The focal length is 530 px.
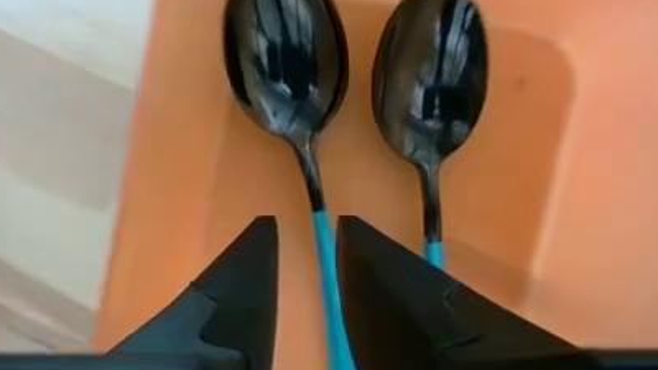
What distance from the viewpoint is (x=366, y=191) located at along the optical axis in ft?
0.590

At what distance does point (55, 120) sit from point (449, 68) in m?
0.129

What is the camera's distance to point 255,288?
74mm

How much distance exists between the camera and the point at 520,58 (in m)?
0.177

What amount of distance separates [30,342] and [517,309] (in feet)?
0.548

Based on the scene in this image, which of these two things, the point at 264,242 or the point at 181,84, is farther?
the point at 181,84

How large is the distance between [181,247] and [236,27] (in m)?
0.077

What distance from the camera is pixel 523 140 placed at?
0.180 meters

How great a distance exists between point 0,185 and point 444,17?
0.508 feet

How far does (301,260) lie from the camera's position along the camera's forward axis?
0.596ft

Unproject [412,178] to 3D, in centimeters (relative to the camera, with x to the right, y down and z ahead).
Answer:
(2.6, -0.2, 18.0)

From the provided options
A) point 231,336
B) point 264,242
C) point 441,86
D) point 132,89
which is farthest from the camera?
point 132,89

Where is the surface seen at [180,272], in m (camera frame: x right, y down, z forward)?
(-0.051, 0.030, 0.181)

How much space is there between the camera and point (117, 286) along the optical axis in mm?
181

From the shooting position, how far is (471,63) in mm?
150

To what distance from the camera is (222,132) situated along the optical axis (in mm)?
176

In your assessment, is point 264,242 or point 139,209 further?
point 139,209

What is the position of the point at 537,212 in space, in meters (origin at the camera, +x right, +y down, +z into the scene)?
(0.066, 0.009, 0.183)

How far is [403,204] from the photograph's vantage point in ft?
0.592

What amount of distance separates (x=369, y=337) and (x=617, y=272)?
130 millimetres

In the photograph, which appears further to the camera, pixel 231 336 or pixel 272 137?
pixel 272 137

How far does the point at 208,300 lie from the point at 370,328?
1.17 inches

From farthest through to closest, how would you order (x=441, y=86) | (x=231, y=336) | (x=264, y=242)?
1. (x=441, y=86)
2. (x=264, y=242)
3. (x=231, y=336)
